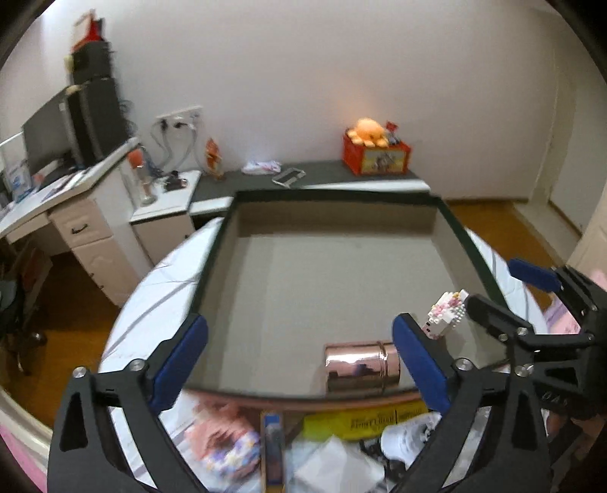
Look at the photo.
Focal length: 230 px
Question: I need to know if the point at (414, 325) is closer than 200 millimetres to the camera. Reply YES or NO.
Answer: YES.

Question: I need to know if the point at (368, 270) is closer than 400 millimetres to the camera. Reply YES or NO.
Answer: YES.

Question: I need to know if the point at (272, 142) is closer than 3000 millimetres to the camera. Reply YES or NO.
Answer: YES.

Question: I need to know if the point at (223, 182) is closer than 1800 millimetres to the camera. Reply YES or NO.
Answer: YES.

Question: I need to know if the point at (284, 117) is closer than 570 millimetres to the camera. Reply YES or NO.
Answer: NO.

